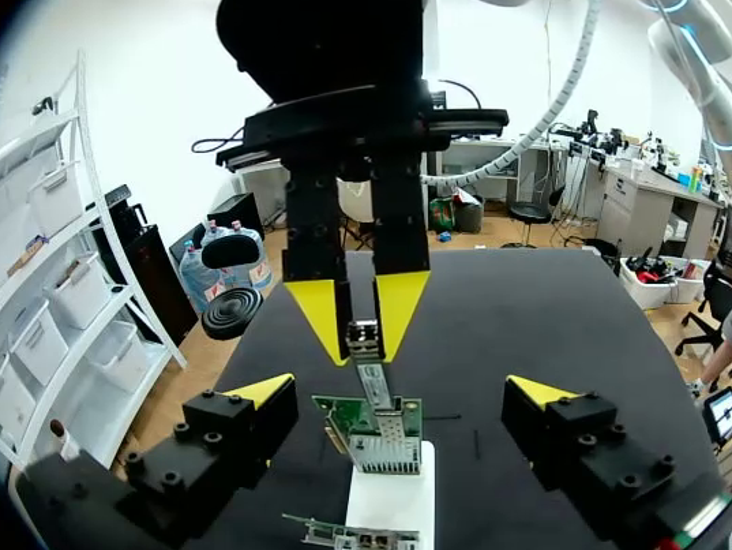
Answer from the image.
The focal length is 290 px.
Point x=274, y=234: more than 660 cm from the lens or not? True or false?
False
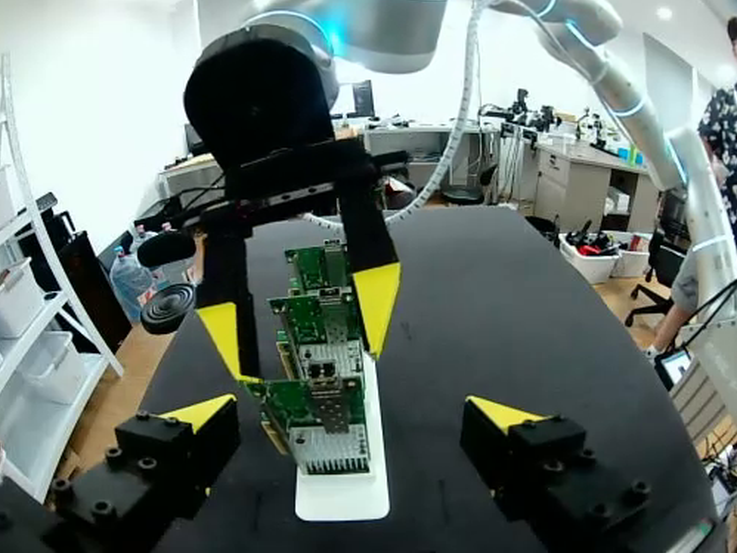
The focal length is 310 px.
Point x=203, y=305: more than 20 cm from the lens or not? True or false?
False
